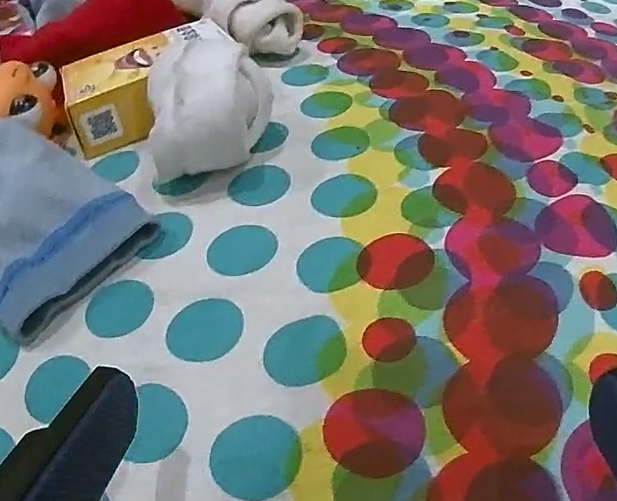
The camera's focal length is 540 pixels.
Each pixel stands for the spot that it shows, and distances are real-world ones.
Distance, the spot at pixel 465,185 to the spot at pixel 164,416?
13.4 centimeters.
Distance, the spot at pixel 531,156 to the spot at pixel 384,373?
11.8 centimeters.
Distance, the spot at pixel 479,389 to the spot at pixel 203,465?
7.6 centimeters.
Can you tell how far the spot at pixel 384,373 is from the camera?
14.6 centimeters.
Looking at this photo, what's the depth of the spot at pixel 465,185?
19.6 centimeters.
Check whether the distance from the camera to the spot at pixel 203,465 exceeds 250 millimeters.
Nope.
